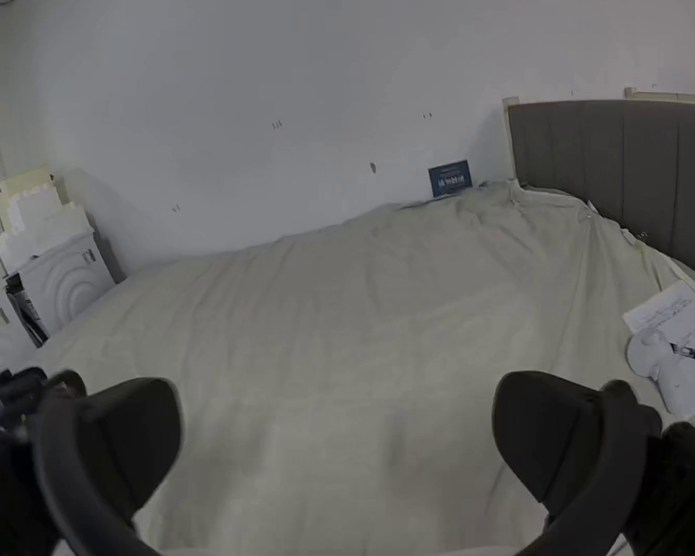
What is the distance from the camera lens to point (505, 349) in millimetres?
402

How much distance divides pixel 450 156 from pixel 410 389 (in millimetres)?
1015

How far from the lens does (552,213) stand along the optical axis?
25.88 inches

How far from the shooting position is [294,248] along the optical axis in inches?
41.06

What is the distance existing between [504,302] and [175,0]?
1.708 metres

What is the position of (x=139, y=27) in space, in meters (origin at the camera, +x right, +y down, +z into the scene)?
(-1.031, -1.167, 0.820)

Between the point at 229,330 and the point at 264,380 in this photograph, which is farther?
the point at 229,330

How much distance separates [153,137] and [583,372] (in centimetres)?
169.2

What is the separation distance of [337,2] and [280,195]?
2.856ft

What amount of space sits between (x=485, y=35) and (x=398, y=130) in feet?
1.912

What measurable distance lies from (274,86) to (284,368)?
3.513 feet

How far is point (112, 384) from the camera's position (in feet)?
1.764

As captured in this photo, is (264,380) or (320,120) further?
(320,120)

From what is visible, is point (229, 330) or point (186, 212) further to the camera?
point (186, 212)

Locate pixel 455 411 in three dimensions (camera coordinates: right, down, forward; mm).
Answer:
(141, 179, 352)

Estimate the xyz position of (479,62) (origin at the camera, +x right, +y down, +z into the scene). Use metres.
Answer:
(0.549, -0.853, 0.897)

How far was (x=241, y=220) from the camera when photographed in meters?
1.290

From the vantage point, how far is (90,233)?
4.069ft

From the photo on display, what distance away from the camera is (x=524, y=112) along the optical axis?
78.3cm

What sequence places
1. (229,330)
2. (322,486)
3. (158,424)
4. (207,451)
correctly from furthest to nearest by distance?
(229,330), (207,451), (322,486), (158,424)

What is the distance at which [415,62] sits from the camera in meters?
0.926

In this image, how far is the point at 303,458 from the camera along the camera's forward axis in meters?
0.351

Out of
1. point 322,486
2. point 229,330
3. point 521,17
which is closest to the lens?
point 322,486
